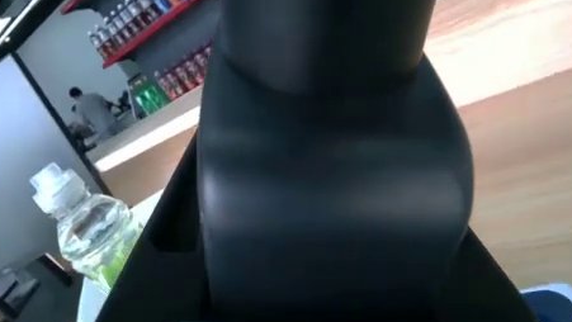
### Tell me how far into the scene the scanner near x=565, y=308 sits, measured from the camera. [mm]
It's 196 mm away.

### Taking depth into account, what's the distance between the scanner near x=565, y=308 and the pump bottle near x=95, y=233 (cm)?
My estimate is 33.0 cm.

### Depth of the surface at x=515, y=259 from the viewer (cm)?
It's 31.6 cm away.

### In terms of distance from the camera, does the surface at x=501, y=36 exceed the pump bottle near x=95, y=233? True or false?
True

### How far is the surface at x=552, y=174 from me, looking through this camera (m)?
It's 0.362 m away.

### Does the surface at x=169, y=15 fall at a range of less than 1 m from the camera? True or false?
False

